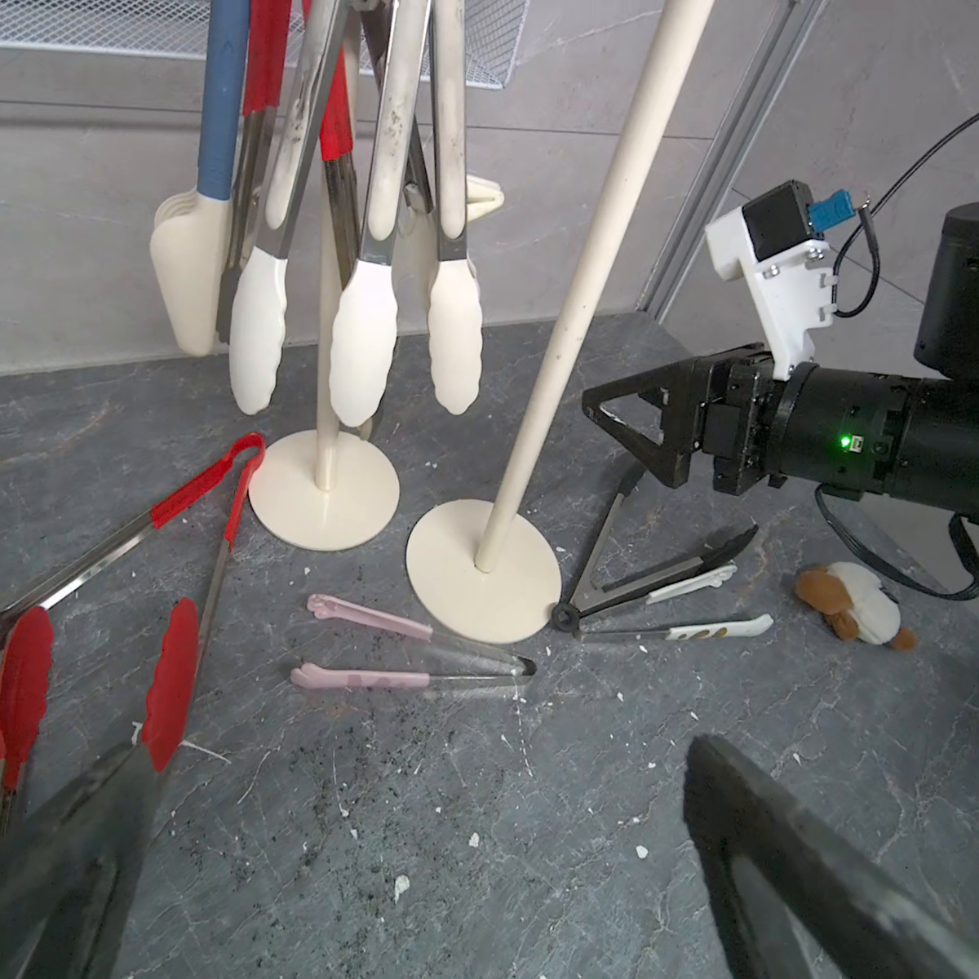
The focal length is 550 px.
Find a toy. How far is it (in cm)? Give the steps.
Location: (839, 589)
Opposite edges: (835, 633), (882, 585)
Apparent span = √((882 − 835)² + (633 − 585)²) = 67 px
Physical span ≈ 6.0 cm
Depth = focal length × physical span ÷ apparent span = 550 × 6.0 ÷ 67 = 49.3 cm
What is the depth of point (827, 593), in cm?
49.8
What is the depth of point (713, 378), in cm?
29.0
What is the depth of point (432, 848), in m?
0.342
